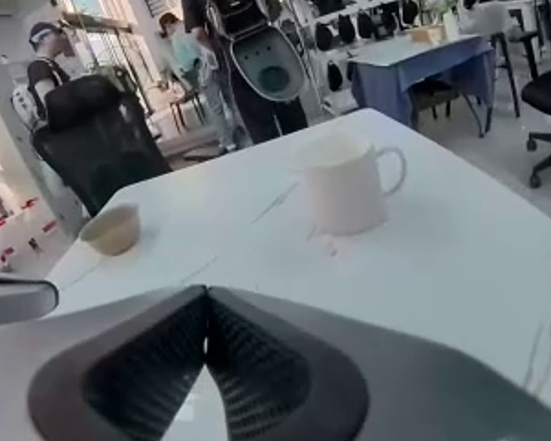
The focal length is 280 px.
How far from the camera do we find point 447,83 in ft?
5.60

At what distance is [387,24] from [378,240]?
8.594 feet

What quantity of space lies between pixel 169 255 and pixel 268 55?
1.28m

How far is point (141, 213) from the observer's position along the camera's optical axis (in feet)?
1.74

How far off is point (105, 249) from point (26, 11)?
13.407 ft

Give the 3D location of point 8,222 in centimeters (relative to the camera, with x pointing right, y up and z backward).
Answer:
(-236.9, -16.3, -181.2)

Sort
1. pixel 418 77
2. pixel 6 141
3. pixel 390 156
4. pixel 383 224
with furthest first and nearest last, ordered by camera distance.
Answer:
1. pixel 6 141
2. pixel 418 77
3. pixel 390 156
4. pixel 383 224

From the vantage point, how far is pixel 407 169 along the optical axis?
39.4 cm

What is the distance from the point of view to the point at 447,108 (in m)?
2.03

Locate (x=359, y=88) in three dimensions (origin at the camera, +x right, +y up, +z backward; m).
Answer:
(0.666, 0.945, -1.923)

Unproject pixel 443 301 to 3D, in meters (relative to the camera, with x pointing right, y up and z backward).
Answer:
(0.142, -0.071, -0.230)

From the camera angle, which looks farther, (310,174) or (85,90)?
(85,90)

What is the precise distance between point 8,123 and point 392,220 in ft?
9.82

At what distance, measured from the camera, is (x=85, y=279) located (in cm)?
38.3

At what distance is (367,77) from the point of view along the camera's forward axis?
1.72 m

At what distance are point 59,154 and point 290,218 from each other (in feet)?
3.37

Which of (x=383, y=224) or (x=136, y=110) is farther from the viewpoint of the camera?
(x=136, y=110)

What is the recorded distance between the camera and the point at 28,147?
1913 mm

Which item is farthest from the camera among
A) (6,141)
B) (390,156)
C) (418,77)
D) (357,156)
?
(6,141)

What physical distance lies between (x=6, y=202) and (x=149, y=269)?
10.348 feet

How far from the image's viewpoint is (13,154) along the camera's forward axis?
5.940 feet

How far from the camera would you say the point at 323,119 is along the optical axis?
2.85 meters

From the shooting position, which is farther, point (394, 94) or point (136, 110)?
point (394, 94)
